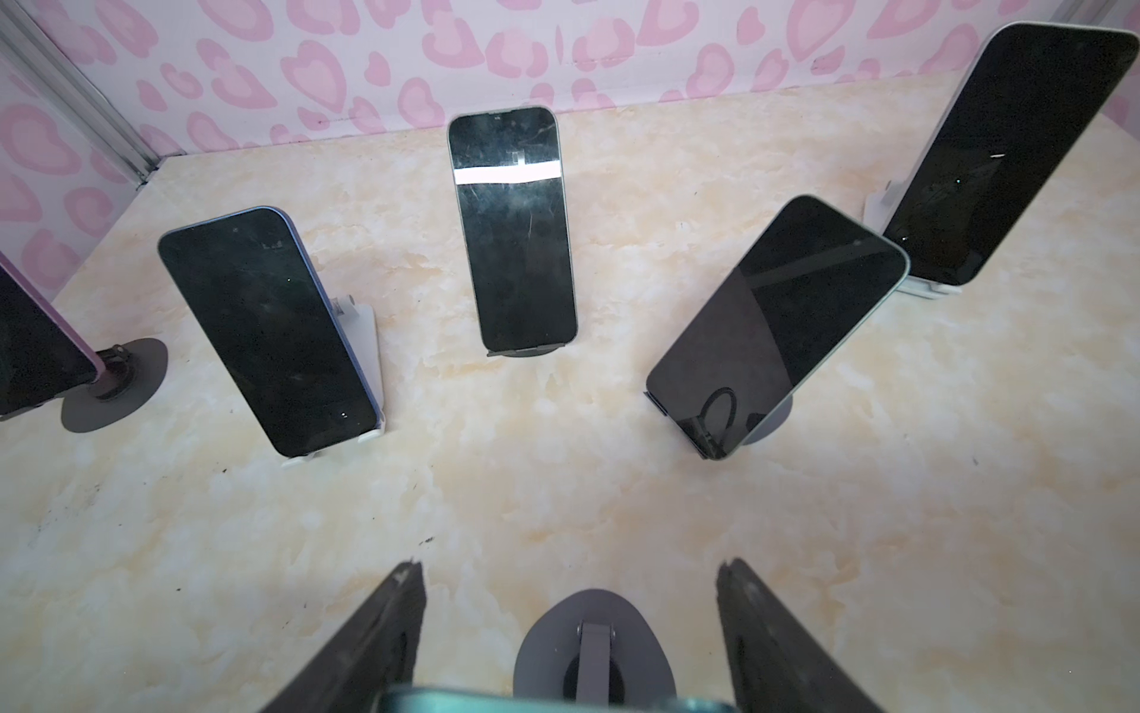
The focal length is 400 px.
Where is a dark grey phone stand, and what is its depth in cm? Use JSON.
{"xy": [591, 657], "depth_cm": 20.3}
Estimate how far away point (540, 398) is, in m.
0.305
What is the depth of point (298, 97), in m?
0.517
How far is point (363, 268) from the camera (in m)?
0.394
